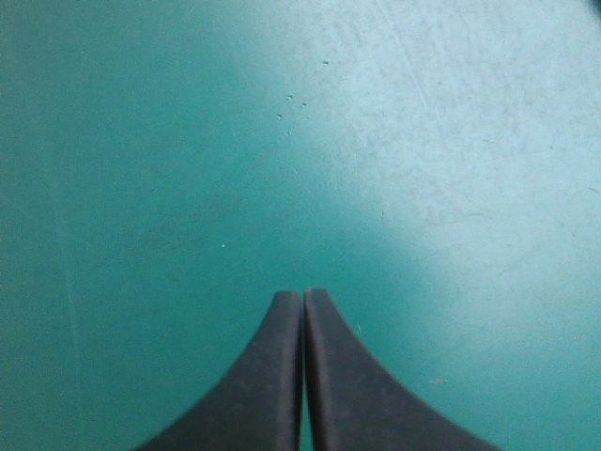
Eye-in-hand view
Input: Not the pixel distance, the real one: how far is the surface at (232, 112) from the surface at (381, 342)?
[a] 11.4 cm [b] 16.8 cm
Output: b
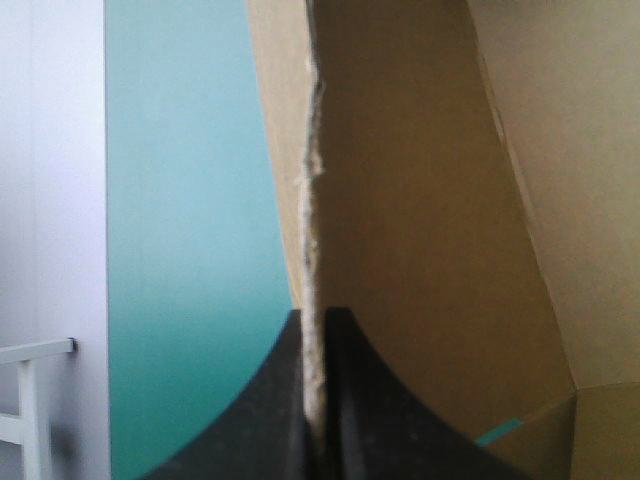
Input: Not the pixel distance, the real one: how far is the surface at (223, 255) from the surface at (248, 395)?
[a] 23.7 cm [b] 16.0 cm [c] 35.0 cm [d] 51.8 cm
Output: c
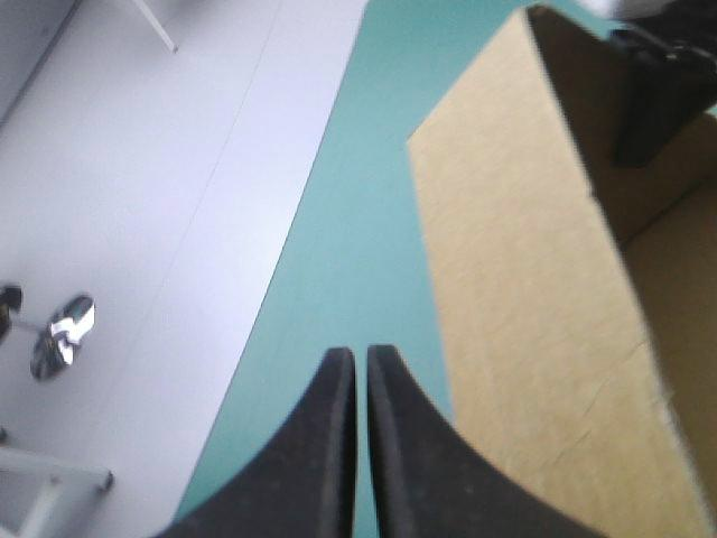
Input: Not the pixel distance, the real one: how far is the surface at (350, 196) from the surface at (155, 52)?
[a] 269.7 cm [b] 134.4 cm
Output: a
